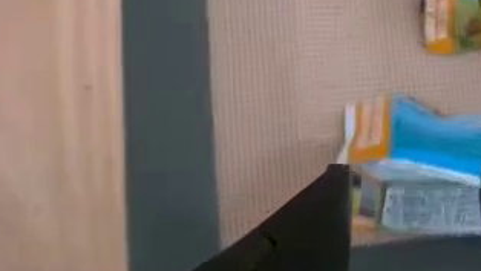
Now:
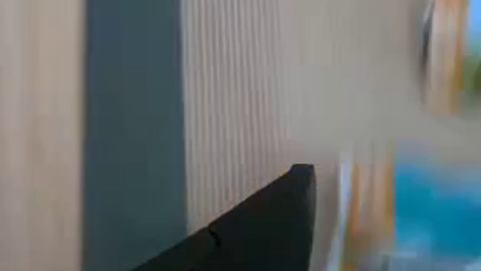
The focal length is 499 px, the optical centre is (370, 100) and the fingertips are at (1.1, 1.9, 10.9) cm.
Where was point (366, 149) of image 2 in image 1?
[368, 96]
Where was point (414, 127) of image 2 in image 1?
[413, 71]
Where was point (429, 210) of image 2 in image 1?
[423, 141]
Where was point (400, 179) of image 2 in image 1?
[397, 115]
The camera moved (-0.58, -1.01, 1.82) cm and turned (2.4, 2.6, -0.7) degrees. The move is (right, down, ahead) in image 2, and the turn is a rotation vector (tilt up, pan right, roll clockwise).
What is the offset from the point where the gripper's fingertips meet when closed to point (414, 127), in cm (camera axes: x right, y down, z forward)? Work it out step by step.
In image 1: (413, 71)
Lens distortion: small
Without the rotation = (413, 71) rotated by (-2.4, -2.6, 0.7) degrees = (390, 92)
Shift in y = 92 - 127 = -35 px
Pixels from centre = 92 - 100 = -8 px
Depth = (focal length * move down - pixels from centre * move ahead) / shift = (499 * (-1.01) - (-8) * 1.82) / (-35) = (-503.99 - (-14.56)) / (-35) = -489.43 / (-35) = 14.0 cm
Right of the camera = (x - centre x) * depth / focal length = (414 - 370) * 14.0 / 499 = 1.2 cm
Down from the camera = (y - centre y) * depth / focal length = (127 - 100) * 14.0 / 499 = 0.8 cm
From the fingertips = (right, down, depth) - fingertips = (1.2, 0.8, 14.0) - (1.1, 1.9, 10.9) = (0.1, -1.1, 3.1) cm
Between the fingers? no
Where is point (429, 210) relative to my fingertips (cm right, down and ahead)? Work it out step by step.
In image 1: (423, 141)
Lens distortion: small
Without the rotation = (423, 141) rotated by (-2.4, -2.6, 0.7) degrees = (400, 162)
Shift in y = 162 - 210 = -48 px
Pixels from centre = 162 - 100 = 62 px
Depth = (focal length * move down - pixels from centre * move ahead) / shift = (499 * (-1.01) - 62 * 1.82) / (-48) = (-503.99 - 112.84) / (-48) = -616.83 / (-48) = 12.9 cm
Right of the camera = (x - centre x) * depth / focal length = (429 - 370) * 12.9 / 499 = 1.5 cm
Down from the camera = (y - centre y) * depth / focal length = (210 - 100) * 12.9 / 499 = 2.8 cm
From the fingertips = (right, down, depth) - fingertips = (1.5, 2.8, 12.9) - (1.1, 1.9, 10.9) = (0.4, 0.9, 2.0) cm
Between the fingers? no
